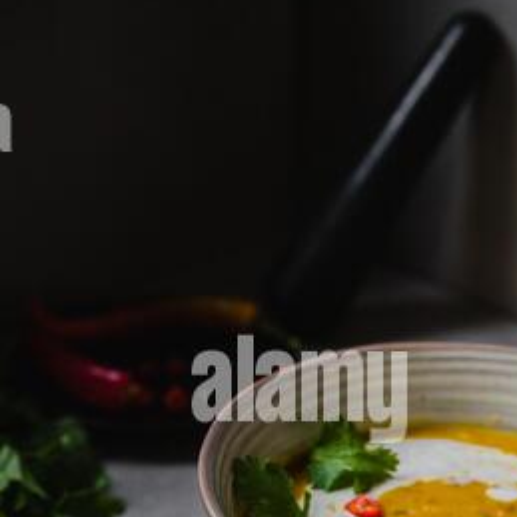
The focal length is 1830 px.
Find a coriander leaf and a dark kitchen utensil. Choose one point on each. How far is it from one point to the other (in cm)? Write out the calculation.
Coriander leaf: pixel (348, 460), depth ≈ 66.4 cm
Dark kitchen utensil: pixel (382, 182), depth ≈ 86.4 cm
Difference in the image plane ≈ 12.8 cm
Depth difference = 86.4 - 66.4 = 20.0 cm
Total distance = sqrt(difference in the image plane^2 + depth difference^2) = sqrt(12.8^2 + 20.0^2) = 23.7 cm
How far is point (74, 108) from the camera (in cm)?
91.9
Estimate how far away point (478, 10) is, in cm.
86.9
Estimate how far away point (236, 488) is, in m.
0.639
